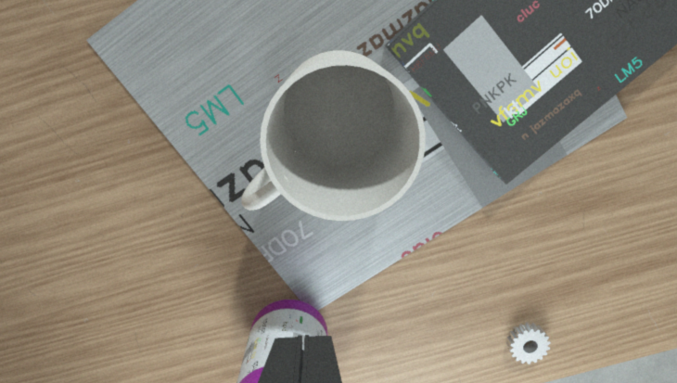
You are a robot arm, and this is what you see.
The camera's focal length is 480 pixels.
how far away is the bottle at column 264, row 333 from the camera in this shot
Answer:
37.8 cm
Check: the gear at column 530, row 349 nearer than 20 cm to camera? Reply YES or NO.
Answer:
NO
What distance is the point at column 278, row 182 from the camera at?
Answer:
26.8 cm
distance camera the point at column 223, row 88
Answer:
36.0 cm
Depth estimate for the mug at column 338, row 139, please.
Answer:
37.0 cm
